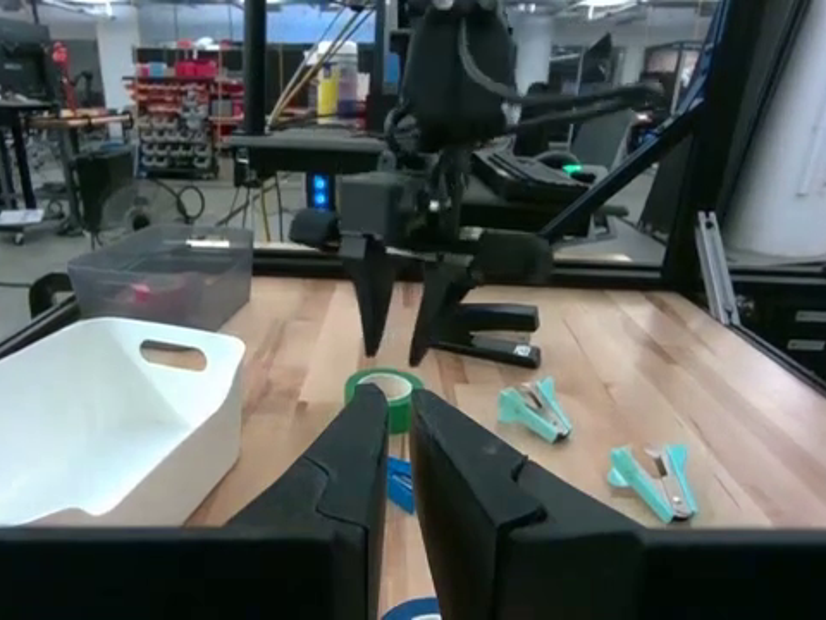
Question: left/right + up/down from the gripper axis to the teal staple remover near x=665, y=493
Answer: Lining the jaws up with the teal staple remover near x=665, y=493 requires a translation of 7.8 inches to the right and 7.0 inches down.

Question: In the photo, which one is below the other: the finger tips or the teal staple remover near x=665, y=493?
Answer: In the photo, the teal staple remover near x=665, y=493 is below the finger tips.

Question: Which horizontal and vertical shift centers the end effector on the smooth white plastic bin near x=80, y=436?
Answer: Getting the TCP in line with the smooth white plastic bin takes 7.8 inches to the left and 6.1 inches down.

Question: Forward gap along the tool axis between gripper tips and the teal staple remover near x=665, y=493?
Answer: Projected onto the approach axis, the distance from the fingertips to the teal staple remover near x=665, y=493 comes to 8.1 inches.

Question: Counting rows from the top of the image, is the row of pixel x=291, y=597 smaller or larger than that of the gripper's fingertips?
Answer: The row number is larger for pixel x=291, y=597.

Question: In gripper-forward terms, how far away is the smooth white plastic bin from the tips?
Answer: Looking down the gripper's axis, the fingertips are behind the smooth white plastic bin by 9.4 inches.

